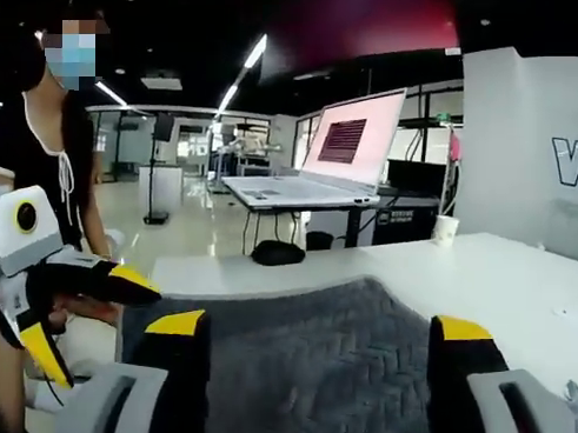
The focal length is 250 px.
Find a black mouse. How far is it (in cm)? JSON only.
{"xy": [272, 252], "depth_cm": 43.7}
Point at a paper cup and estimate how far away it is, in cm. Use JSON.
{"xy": [445, 228], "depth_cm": 64.1}
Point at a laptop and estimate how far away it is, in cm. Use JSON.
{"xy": [343, 166], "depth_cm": 58.0}
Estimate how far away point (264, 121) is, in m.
5.229
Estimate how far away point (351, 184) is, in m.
0.535
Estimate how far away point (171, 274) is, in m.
0.322
